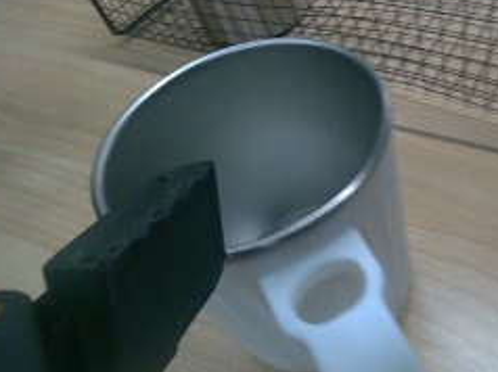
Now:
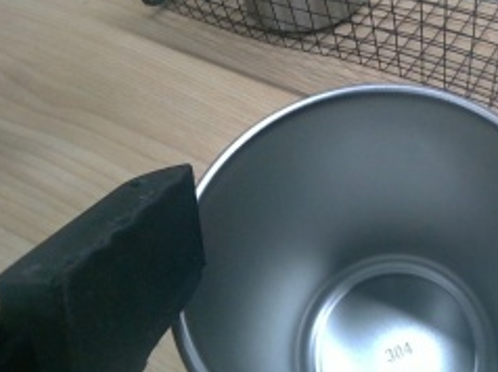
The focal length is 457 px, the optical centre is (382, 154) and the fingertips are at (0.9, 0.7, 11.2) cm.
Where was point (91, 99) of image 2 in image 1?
[67, 116]
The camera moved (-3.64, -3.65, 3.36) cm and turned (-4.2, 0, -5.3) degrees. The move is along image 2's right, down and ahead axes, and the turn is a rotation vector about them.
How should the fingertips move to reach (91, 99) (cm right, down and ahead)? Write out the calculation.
Same point in image 1: (67, 116)
Lens distortion: small
Without the rotation = (67, 116) rotated by (4.2, 0, 5.3) degrees = (70, 53)
Shift in y = 53 - 99 = -46 px
Pixels from centre = 53 - 154 = -101 px
Depth = (focal length * move down - pixels from centre * move ahead) / shift = (457 * (-3.65) - (-101) * 3.36) / (-46) = (-1668.05 - (-339.36)) / (-46) = -1328.69 / (-46) = 28.9 cm
Right of the camera ~ -18.6 cm
Down from the camera ~ -3.5 cm
Offset = (right, down, depth) - fingertips = (-18.6, -3.5, 28.9) - (0.9, 0.7, 11.2) = (-19.5, -4.2, 17.7) cm
Would the fingertips close on that exact spot? no
